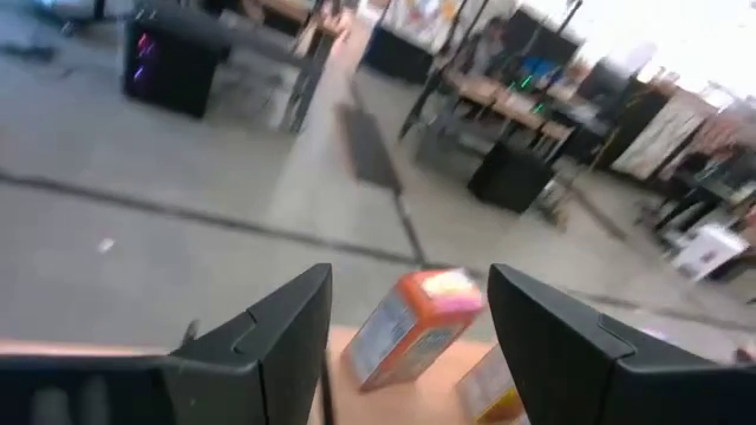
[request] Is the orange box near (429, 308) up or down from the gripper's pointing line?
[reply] down
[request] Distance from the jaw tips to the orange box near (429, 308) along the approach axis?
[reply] 0.149m
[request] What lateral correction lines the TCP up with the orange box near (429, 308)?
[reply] right 0.026m
